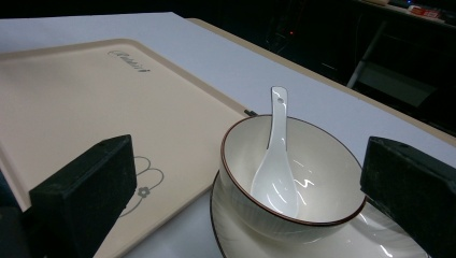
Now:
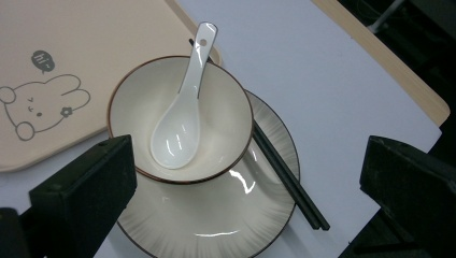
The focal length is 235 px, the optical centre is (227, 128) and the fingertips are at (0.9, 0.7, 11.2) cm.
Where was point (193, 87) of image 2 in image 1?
[280, 140]
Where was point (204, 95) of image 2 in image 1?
[290, 148]
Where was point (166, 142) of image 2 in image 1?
[267, 197]
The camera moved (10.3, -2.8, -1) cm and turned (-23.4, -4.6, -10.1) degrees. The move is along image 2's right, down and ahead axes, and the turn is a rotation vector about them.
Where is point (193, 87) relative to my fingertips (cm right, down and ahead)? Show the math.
In image 1: (280, 140)
Lens distortion: small
With the camera's turn undone = (280, 140) rotated by (23.4, 4.6, 10.1) degrees = (310, 52)
Parallax in x = 310 - 193 = 117 px
Pixels from centre = 310 - 227 = 83 px
Depth = (focal length · move right - pixels from centre · move ahead) / parallax = (235 · 10.3 - 83 · (-1)) / 117 = (2420.5 - (-83)) / 117 = 2503.5 / 117 = 21.4 cm
Right of the camera = (x - centre x) · depth / focal length = (193 - 227) · 21.4 / 235 = -3.1 cm
Down from the camera = (y - centre y) · depth / focal length = (87 - 128) · 21.4 / 235 = -3.7 cm
Offset = (right, down, depth) - fingertips = (-3.1, -3.7, 21.4) - (0.9, 0.7, 11.2) = (-4.0, -4.4, 10.2) cm
If I closed now, would that point be between the fingertips? no
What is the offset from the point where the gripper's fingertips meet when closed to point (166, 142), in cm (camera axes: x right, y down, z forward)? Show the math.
In image 1: (267, 197)
Lens distortion: small
With the camera's turn undone = (267, 197) rotated by (23.4, 4.6, 10.1) degrees = (281, 107)
Parallax in x = 281 - 166 = 115 px
Pixels from centre = 281 - 227 = 54 px
Depth = (focal length · move right - pixels from centre · move ahead) / parallax = (235 · 10.3 - 54 · (-1)) / 115 = (2420.5 - (-54)) / 115 = 2474.5 / 115 = 21.5 cm
Right of the camera = (x - centre x) · depth / focal length = (166 - 227) · 21.5 / 235 = -5.6 cm
Down from the camera = (y - centre y) · depth / focal length = (142 - 128) · 21.5 / 235 = 1.3 cm
Offset = (right, down, depth) - fingertips = (-5.6, 1.3, 21.5) - (0.9, 0.7, 11.2) = (-6.5, 0.6, 10.3) cm
If I closed now, would that point be between the fingertips? no
